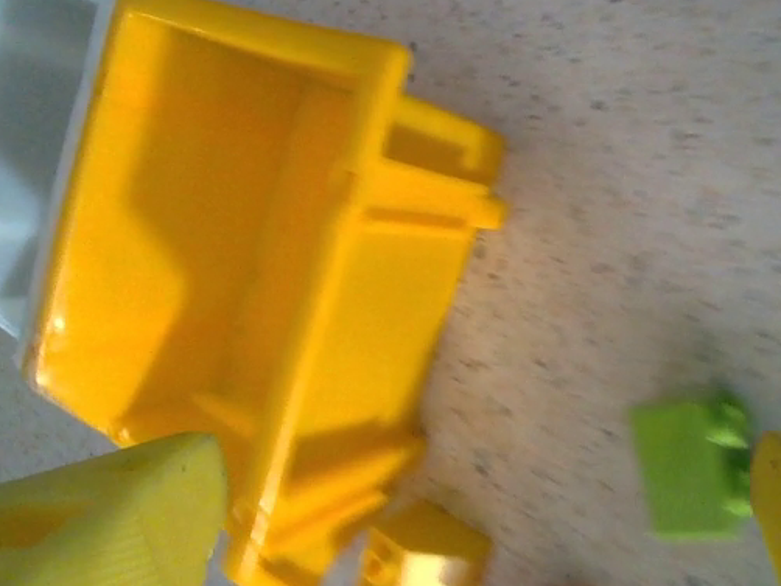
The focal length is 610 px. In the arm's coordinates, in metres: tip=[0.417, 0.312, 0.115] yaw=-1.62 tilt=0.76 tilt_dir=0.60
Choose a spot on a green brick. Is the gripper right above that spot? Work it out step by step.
Green brick: pixel (693, 467)
Spot straight below the gripper: (656, 391)
Offset right in the picture ≈ 0.016 m
Offset up in the picture ≈ -0.013 m
Picture right, in the arm's axes = (cos(yaw), sin(yaw)) = (cos(-1.62), sin(-1.62)) = (-0.049, -0.999)
Picture up, in the arm's axes = (-sin(yaw), cos(yaw)) = (0.999, -0.049)
Move = offset right * picture right + offset up * picture up = 0.016 * (-0.049, -0.999) + (-0.013) * (0.999, -0.049) = (-0.014, -0.015) m
Target = tip + move = (0.417, 0.312) + (-0.014, -0.015) = (0.403, 0.297) m
Distance to move = sqrt((-0.014)^2 + (-0.015)^2) = 0.021 m
Lined up (within 0.02 m)? 0.021 >= 0.02, so no
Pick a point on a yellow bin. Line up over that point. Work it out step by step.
Yellow bin: pixel (260, 28)
Spot straight below the gripper: (656, 391)
Offset right in the picture ≈ -0.078 m
Offset up in the picture ≈ 0.099 m
Picture right, in the arm's axes = (cos(yaw), sin(yaw)) = (cos(-1.62), sin(-1.62)) = (-0.049, -0.999)
Picture up, in the arm's axes = (-sin(yaw), cos(yaw)) = (0.999, -0.049)
Move = offset right * picture right + offset up * picture up = -0.078 * (-0.049, -0.999) + 0.099 * (0.999, -0.049) = (0.103, 0.073) m
Target = tip + move = (0.417, 0.312) + (0.103, 0.073) = (0.520, 0.385) m
Distance to move = sqrt(0.103^2 + 0.073^2) = 0.126 m
Already lined up (within 0.02 m)? 0.126 >= 0.02, so no
